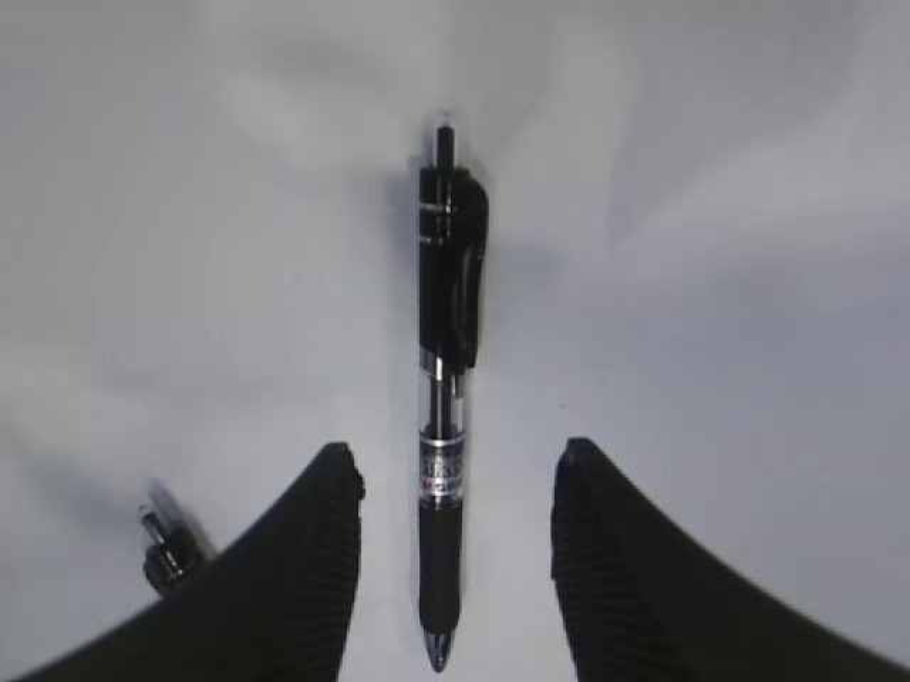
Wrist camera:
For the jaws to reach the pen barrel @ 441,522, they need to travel zero inches to the left, two inches down and two inches forward.
